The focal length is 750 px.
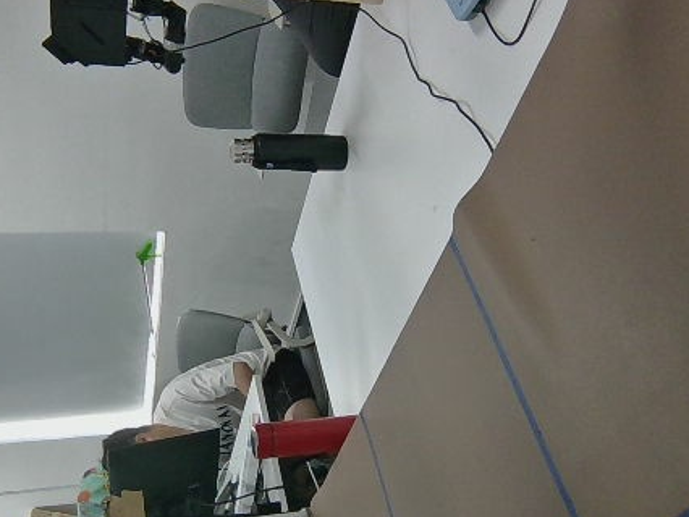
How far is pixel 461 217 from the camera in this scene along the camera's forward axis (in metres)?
0.846

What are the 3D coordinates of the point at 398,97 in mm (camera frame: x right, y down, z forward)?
(90, -267, 1266)

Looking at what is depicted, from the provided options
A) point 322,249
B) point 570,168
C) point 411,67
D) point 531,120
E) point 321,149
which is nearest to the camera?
point 570,168

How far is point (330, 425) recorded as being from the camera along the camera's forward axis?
4.432ft

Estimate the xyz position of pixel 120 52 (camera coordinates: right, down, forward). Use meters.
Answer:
(-0.376, -0.346, 1.266)

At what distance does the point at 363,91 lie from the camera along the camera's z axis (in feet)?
4.636

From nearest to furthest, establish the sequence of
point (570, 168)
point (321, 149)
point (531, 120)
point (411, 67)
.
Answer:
point (570, 168)
point (531, 120)
point (411, 67)
point (321, 149)

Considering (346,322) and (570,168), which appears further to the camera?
(346,322)

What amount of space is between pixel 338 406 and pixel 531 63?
0.887 m

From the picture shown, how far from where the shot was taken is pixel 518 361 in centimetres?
74.9

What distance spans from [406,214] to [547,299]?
0.551 meters

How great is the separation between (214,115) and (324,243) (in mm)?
1254

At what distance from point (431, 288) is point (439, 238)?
0.218 meters

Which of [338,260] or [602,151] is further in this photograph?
[338,260]

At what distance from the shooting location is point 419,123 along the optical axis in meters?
1.189

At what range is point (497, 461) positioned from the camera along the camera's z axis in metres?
0.791

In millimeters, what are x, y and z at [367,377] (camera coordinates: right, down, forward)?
(44, 225, 1408)

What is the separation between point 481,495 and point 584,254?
12.56 inches

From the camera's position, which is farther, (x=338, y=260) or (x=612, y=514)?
(x=338, y=260)

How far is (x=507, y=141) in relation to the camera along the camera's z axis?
2.503 feet

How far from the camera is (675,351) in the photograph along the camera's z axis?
1.826ft

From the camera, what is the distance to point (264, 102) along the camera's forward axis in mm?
2687

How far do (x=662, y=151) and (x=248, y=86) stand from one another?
7.476 ft
